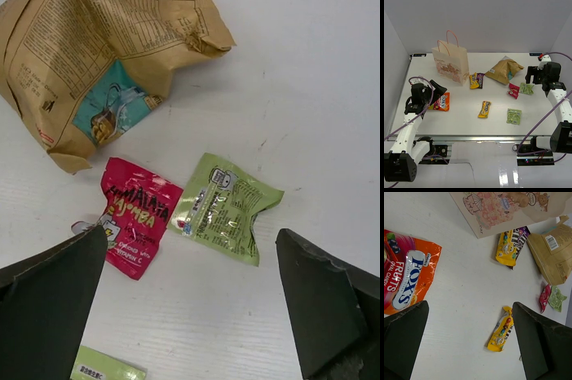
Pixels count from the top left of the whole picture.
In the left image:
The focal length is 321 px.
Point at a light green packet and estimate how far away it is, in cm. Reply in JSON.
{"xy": [224, 208], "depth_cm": 32.2}
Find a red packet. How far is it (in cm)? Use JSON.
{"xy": [134, 215], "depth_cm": 31.9}
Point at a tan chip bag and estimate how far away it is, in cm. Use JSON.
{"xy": [98, 66], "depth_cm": 27.8}
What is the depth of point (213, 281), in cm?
32.2
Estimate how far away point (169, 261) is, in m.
0.326
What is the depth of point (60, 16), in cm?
24.2
